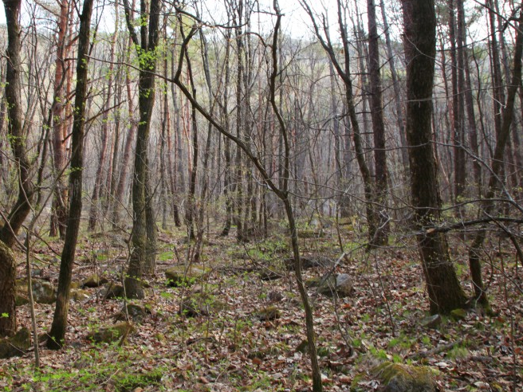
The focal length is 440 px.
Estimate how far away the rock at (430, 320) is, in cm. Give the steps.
Edges: (419, 321), (442, 321)
Real span ≈ 26.0 cm
Span in pixels = 442 - 419 = 23 px
Distance = focal length · real span / span in pixels = 440 · 26.0 / 23 = 497.4 cm
